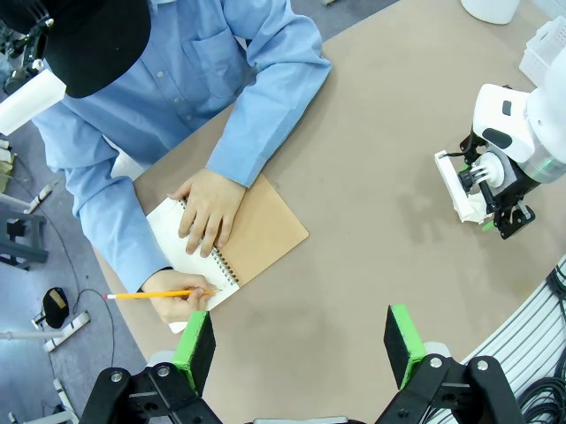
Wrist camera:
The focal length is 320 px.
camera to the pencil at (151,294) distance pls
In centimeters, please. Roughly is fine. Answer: around 46 cm
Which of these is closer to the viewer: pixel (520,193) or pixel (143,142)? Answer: pixel (520,193)
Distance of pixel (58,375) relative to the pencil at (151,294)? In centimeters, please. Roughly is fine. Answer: around 185 cm
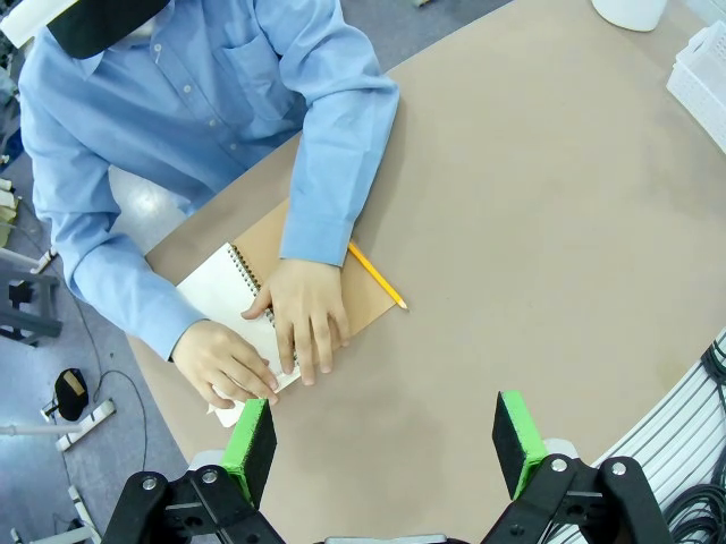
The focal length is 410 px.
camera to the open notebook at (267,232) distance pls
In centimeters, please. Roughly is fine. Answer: around 55 cm
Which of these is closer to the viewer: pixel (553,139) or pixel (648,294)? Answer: pixel (648,294)
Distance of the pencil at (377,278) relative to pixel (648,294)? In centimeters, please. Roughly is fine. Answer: around 35 cm
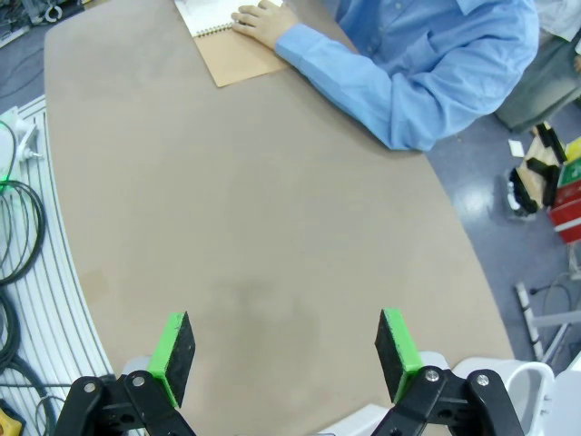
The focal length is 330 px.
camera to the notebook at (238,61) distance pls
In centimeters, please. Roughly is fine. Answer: around 53 cm
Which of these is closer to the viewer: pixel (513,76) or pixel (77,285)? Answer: pixel (513,76)
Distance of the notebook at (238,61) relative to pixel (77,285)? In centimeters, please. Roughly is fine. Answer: around 51 cm
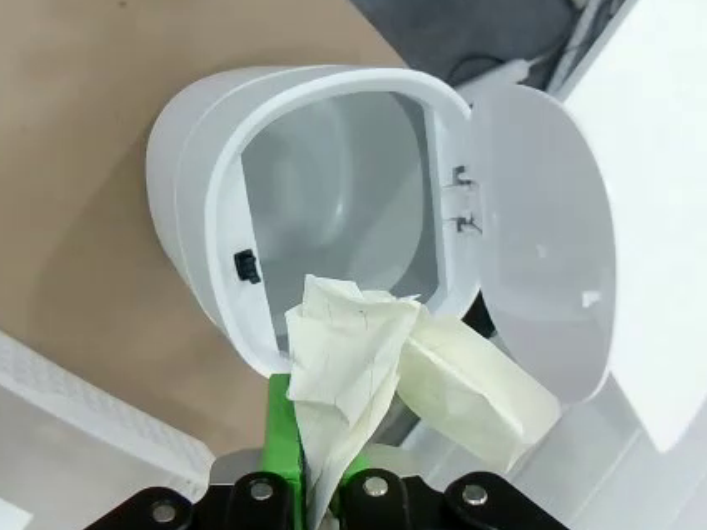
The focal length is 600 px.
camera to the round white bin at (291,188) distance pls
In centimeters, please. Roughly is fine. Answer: around 36 cm
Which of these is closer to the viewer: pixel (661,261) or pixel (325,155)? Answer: pixel (325,155)
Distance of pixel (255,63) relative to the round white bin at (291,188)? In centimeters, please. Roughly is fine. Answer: around 8 cm
